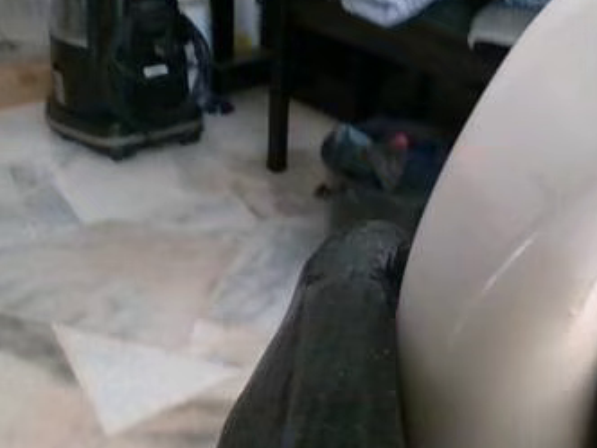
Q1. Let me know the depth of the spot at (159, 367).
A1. Around 108.9 centimetres.

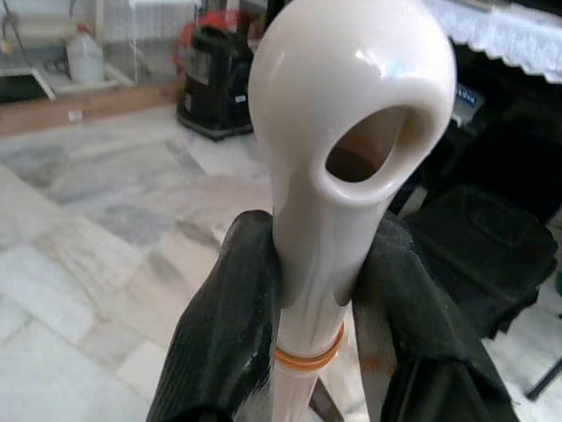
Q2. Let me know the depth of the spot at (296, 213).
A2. Around 6.8 centimetres.

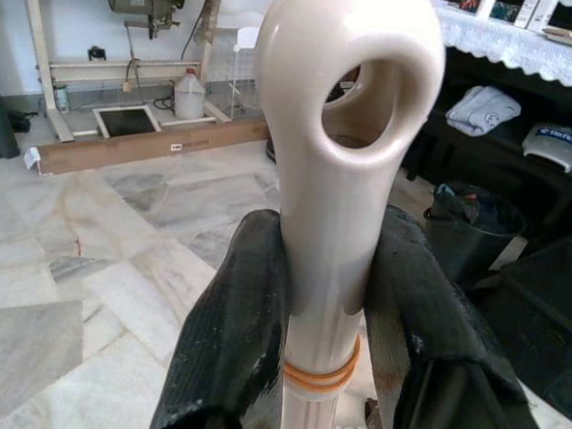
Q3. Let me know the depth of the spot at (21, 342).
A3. Around 93.3 centimetres.

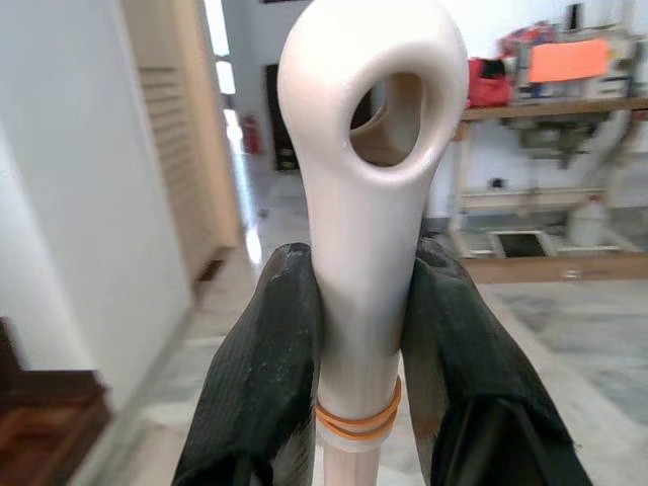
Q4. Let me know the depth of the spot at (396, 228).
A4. Around 7.0 centimetres.

